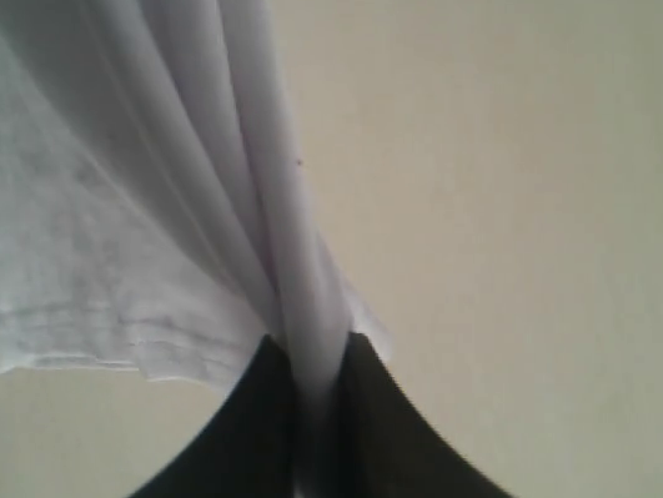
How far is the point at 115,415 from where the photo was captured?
0.969 ft

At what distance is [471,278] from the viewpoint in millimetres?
381

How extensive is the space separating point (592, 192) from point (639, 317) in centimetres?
10.3

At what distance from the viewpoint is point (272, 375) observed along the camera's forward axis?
0.322ft

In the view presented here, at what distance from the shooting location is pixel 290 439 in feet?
0.27

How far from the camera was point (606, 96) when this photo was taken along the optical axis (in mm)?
400

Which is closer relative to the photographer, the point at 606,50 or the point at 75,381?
the point at 75,381

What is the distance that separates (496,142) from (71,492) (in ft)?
0.96

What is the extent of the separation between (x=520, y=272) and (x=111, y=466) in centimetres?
25.9

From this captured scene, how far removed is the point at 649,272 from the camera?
444mm

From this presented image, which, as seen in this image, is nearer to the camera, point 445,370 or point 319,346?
point 319,346

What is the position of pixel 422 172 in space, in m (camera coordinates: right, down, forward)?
(0.052, -0.044, 0.353)

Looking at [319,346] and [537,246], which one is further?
[537,246]

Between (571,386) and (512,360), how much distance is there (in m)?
0.06

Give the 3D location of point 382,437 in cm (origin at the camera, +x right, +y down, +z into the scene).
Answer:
(0.7, 2.4, 8.2)

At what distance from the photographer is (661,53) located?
1.347ft

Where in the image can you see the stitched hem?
(54, 341)

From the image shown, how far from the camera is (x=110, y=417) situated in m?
0.29
